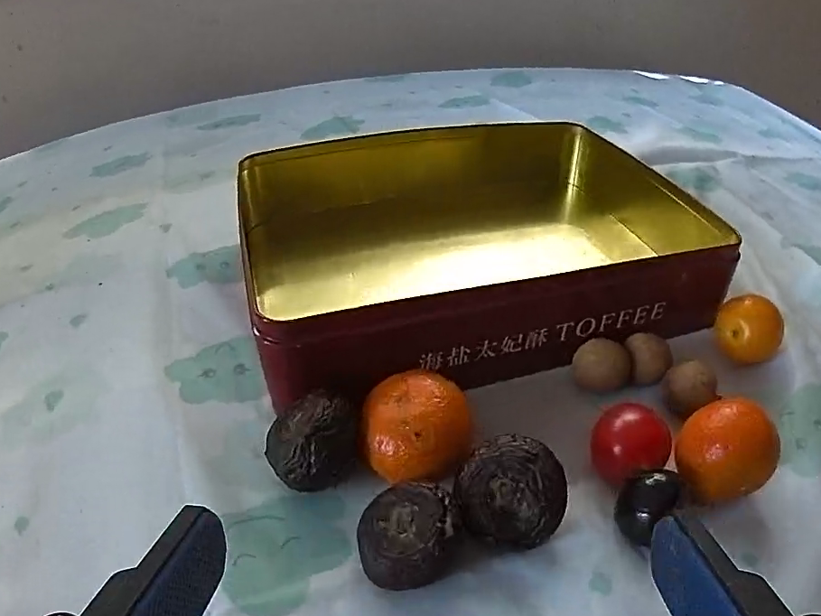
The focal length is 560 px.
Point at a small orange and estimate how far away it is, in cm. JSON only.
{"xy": [416, 414], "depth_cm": 18.3}
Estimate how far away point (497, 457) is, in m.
0.17
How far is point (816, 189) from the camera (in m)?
0.45
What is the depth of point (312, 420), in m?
0.18
